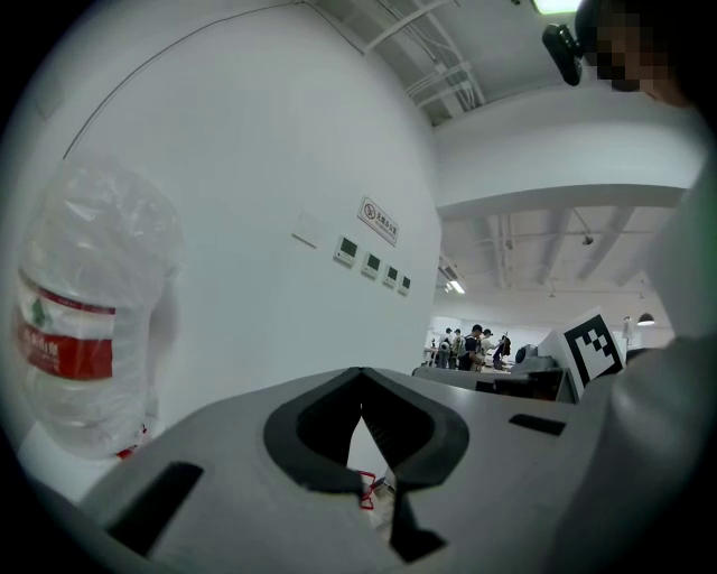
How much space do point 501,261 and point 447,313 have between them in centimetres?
218.4

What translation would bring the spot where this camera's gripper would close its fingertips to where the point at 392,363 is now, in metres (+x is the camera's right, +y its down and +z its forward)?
(0.169, 0.336, 0.707)

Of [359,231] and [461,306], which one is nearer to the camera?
[359,231]

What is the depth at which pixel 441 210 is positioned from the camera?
1236mm

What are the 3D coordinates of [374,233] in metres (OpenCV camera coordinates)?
(0.071, -0.234, 0.706)

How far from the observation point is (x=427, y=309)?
1.07 m

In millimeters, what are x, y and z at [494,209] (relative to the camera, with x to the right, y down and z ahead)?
(1072, -622, 1050)

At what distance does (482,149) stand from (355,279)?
5.752 ft

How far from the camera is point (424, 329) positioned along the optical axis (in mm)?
1046

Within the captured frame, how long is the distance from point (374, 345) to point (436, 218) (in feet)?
3.52

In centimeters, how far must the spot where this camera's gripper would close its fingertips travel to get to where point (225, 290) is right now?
41.4

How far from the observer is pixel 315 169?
502 mm

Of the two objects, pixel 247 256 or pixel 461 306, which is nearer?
pixel 247 256

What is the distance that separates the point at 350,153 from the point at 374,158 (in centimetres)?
16.6

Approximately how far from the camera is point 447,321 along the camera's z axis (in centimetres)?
479.0

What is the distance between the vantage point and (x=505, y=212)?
3.388 feet

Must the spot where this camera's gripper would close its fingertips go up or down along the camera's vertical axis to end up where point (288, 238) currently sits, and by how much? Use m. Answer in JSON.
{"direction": "up", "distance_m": 0.197}

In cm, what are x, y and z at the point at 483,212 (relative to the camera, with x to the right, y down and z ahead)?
(101.4, -61.4, 112.3)

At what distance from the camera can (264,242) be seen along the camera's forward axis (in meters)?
0.41

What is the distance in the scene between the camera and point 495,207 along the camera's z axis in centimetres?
103.5

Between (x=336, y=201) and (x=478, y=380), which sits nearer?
(x=478, y=380)

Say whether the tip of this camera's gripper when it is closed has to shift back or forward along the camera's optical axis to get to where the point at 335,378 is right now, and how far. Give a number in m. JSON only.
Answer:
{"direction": "back", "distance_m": 0.021}

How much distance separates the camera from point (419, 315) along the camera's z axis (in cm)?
99.4

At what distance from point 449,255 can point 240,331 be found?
5046 millimetres

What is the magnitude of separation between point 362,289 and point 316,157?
520 mm

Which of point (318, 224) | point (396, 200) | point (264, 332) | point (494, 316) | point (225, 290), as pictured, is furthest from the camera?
point (494, 316)

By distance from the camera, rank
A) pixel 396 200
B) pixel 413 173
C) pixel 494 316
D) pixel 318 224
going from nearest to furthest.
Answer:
1. pixel 318 224
2. pixel 396 200
3. pixel 413 173
4. pixel 494 316
